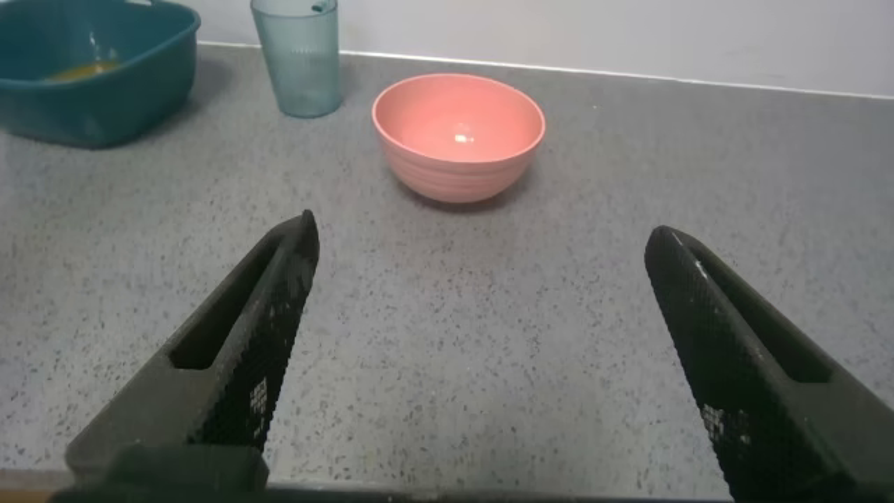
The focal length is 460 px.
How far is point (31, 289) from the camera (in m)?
0.320
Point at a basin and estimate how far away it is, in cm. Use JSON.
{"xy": [140, 87], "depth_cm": 41.6}
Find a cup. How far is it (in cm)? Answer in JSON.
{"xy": [298, 56], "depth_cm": 45.3}
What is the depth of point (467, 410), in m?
0.276
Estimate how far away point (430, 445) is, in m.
0.260
